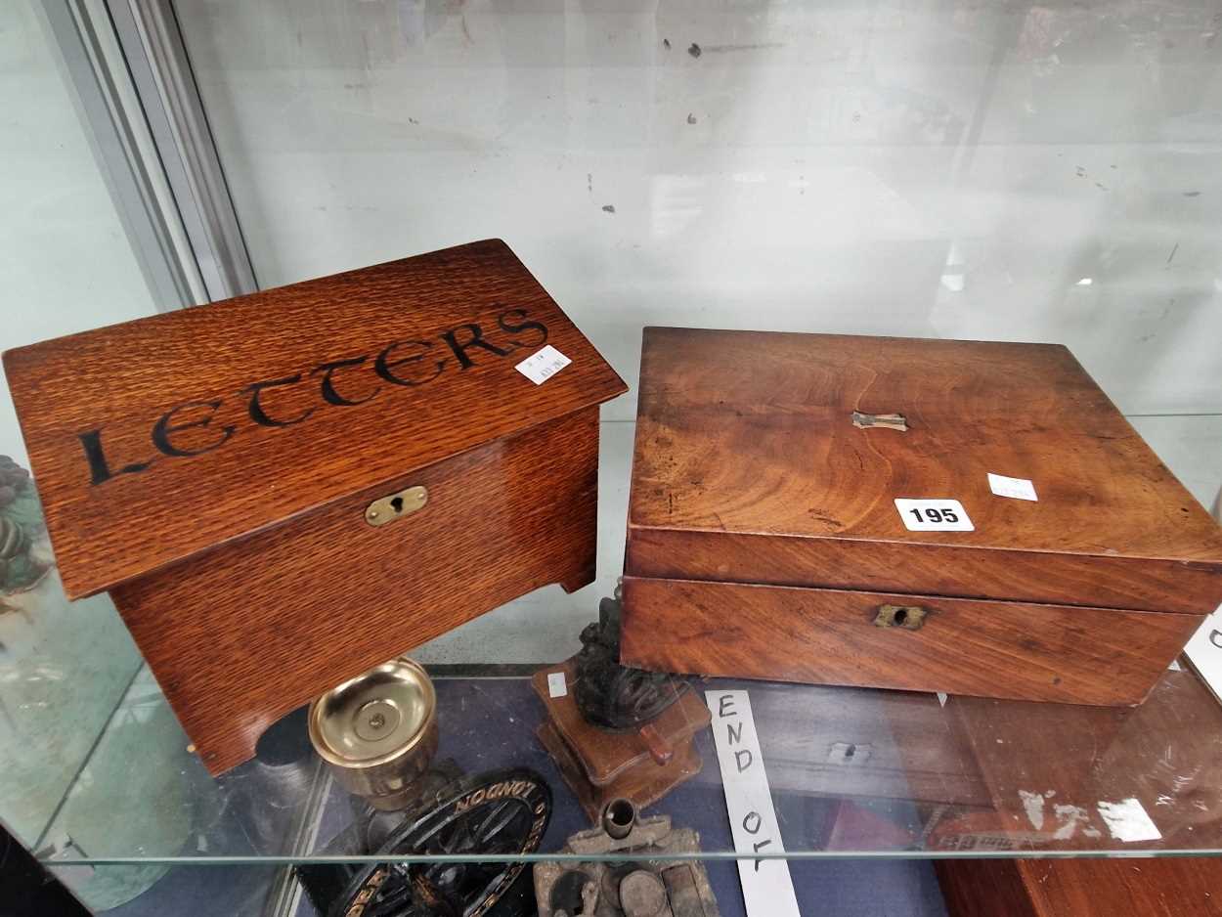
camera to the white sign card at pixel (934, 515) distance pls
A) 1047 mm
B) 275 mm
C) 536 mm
C
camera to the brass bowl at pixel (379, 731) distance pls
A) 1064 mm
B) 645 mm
B
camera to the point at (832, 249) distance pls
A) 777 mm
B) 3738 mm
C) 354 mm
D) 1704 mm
A
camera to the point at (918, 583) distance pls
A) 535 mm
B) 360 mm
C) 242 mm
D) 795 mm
A
